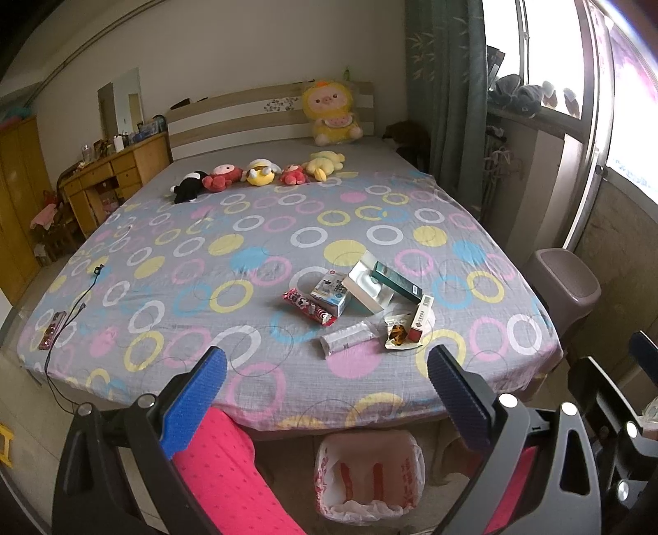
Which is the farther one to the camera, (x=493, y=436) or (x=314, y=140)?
(x=314, y=140)

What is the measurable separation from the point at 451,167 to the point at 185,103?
214.9 centimetres

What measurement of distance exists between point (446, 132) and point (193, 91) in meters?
2.022

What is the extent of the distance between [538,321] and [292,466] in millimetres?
785

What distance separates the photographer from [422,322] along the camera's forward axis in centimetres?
42.5

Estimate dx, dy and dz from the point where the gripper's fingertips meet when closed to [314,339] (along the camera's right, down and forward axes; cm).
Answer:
(-2.1, 8.0, 32.2)

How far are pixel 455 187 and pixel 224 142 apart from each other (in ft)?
5.927

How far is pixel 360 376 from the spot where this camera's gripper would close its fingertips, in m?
0.295

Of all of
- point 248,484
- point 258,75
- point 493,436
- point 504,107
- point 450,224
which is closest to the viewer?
point 493,436

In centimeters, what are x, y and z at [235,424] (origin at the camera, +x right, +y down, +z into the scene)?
(-15.1, 24.5, 34.8)

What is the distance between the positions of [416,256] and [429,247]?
2.50 inches

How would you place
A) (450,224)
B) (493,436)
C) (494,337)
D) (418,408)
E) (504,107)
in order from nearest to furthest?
(493,436), (418,408), (494,337), (450,224), (504,107)

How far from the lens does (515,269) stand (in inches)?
22.22

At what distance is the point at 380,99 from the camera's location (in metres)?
1.695

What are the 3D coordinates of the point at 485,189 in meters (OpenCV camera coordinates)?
(0.870, -0.482, 1.127)

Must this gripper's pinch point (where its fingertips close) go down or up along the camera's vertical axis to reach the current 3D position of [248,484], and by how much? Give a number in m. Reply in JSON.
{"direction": "down", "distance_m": 0.238}

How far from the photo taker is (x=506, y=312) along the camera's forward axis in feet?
1.515

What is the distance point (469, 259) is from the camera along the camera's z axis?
60.7cm

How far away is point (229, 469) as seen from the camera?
24.2 cm

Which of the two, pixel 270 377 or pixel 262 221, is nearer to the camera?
pixel 270 377

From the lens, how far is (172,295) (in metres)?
0.553

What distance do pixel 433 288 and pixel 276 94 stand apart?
6.311 ft

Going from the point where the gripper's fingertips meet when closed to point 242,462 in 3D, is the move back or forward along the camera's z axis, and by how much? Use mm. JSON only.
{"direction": "forward", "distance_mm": 134}

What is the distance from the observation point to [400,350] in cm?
42.3

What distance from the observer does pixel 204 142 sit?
1776mm

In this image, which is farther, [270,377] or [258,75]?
[258,75]

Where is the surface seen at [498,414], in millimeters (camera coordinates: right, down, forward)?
(58, 46, 61)
